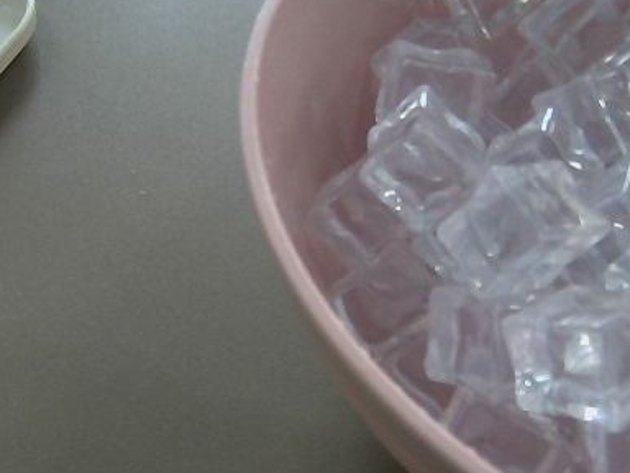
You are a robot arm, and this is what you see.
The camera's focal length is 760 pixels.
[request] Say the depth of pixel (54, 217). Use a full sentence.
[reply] Pixel (54, 217) appears at a camera distance of 10.1 inches.
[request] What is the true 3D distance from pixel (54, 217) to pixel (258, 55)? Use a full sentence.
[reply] The estimated distance from pixel (258, 55) to pixel (54, 217) is 4.6 inches.
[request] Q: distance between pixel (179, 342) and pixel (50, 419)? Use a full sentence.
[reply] The direct distance between pixel (179, 342) and pixel (50, 419) works out to 1.7 inches.
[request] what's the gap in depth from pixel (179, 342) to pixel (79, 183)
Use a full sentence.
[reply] Depth-wise, pixel (79, 183) exceeds pixel (179, 342) by 1.4 inches.
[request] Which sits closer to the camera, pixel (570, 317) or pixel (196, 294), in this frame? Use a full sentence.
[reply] Comparing pixel (570, 317) and pixel (196, 294), the smaller distance from the camera belongs to pixel (570, 317).
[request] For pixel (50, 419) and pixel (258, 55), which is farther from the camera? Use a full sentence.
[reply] In this photo, of pixel (50, 419) and pixel (258, 55), the more distant one is pixel (50, 419).
